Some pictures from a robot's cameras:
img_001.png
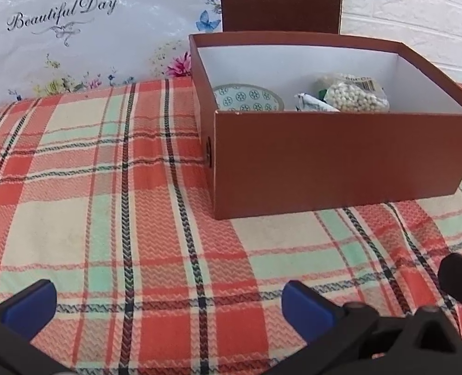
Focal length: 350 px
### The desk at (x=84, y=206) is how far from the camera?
About 29.0 centimetres from the camera.

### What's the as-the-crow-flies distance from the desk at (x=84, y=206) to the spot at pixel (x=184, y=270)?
Close to 11.7 centimetres.

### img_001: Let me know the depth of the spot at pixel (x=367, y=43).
I'd estimate 39.1 centimetres.

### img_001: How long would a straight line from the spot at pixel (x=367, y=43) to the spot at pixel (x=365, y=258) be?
The distance is about 27.6 centimetres.

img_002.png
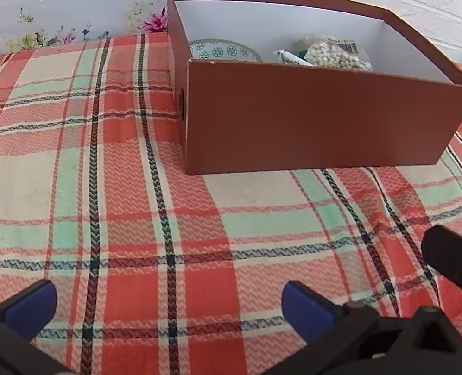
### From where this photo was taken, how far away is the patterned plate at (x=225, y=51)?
36.7 centimetres, roughly.

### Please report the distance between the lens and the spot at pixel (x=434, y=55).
The depth is 31.6 centimetres.

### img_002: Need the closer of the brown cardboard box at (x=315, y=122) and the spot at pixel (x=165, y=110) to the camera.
The brown cardboard box at (x=315, y=122), it seems.

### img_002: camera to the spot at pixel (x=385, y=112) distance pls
Estimated at 26.3 centimetres.

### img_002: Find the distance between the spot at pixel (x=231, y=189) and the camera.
Close to 27.3 centimetres.

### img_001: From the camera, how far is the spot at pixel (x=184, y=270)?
Roughly 24.6 centimetres from the viewpoint.

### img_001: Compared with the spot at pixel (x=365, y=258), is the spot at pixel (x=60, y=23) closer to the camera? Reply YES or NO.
NO

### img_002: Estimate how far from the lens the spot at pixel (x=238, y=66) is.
Somewhere near 21.0 centimetres.

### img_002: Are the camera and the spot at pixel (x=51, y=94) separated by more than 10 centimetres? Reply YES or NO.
YES

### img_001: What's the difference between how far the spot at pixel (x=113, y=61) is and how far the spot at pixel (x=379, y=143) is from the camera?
The spot at pixel (x=113, y=61) is farther by 22.0 centimetres.

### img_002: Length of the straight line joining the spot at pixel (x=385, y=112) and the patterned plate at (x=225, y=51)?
Best guess: 19.0 centimetres.

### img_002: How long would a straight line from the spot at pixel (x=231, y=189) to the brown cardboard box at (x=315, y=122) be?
8.4 centimetres

